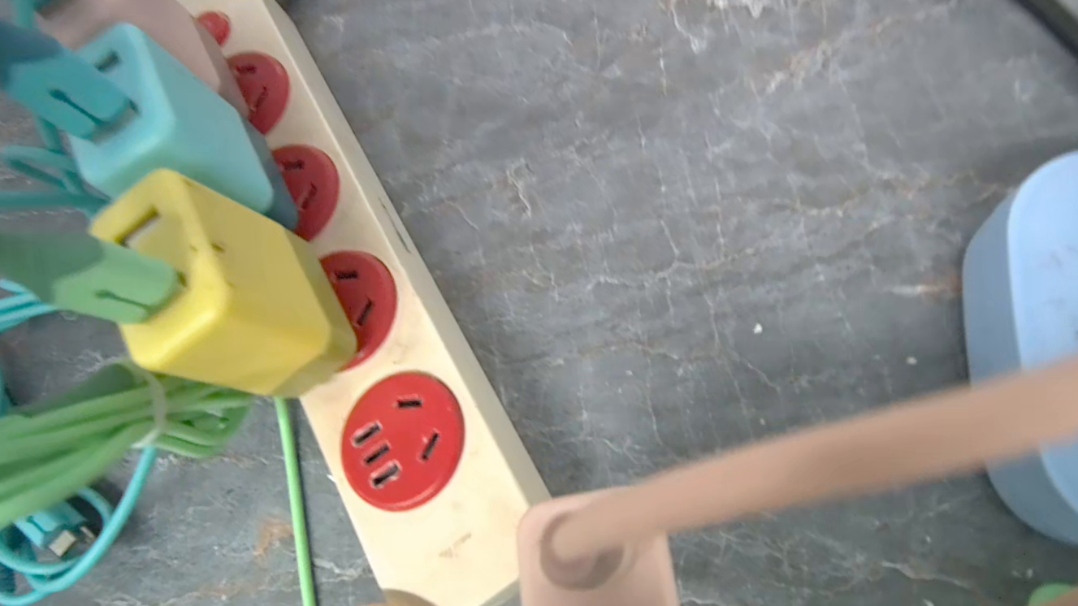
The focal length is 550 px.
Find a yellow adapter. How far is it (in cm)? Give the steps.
Pixel: (253, 330)
Endpoints: (179, 375), (260, 213)
Apparent span = √((260 − 179)² + (375 − 213)²) = 181 px
Physical span ≈ 4.4 cm
Distance = focal length × physical span ÷ apparent span = 550 × 4.4 ÷ 181 = 13.4 cm
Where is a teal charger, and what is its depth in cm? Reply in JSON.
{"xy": [183, 131], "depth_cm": 13.0}
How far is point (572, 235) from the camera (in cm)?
19.5
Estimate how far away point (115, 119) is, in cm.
12.7
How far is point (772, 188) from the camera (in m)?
0.188
